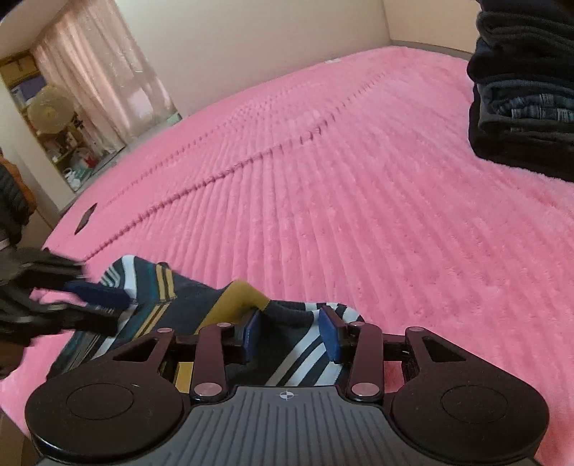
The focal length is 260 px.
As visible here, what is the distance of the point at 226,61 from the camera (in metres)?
1.02

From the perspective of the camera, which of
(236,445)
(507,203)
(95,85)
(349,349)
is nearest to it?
(236,445)

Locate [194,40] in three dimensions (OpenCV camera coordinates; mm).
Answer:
(-424, -1000, 923)

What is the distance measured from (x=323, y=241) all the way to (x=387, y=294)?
72 mm

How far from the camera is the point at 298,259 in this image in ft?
0.69

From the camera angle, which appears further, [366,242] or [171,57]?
[171,57]

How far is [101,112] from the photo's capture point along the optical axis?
5.383 ft

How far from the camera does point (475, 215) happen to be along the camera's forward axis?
0.17 meters

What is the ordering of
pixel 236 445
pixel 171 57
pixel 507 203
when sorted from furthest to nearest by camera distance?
pixel 171 57
pixel 507 203
pixel 236 445

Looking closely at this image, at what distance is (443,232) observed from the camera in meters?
0.17

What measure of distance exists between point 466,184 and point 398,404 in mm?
213

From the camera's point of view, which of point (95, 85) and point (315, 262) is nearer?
point (315, 262)

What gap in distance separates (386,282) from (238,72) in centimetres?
128.0

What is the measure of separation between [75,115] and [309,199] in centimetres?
243.5

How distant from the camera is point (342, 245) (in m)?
0.20

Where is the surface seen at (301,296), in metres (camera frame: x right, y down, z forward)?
(0.013, 0.033, 0.188)

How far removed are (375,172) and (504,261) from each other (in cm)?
15.0

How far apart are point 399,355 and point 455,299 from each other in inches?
3.31

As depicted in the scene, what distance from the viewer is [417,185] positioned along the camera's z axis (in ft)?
0.69

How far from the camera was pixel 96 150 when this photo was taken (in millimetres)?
1842

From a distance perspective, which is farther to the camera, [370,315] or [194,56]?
[194,56]

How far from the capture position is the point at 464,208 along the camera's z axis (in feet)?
0.57

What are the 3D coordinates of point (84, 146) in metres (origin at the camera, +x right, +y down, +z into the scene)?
(-1.812, -0.953, 1.797)
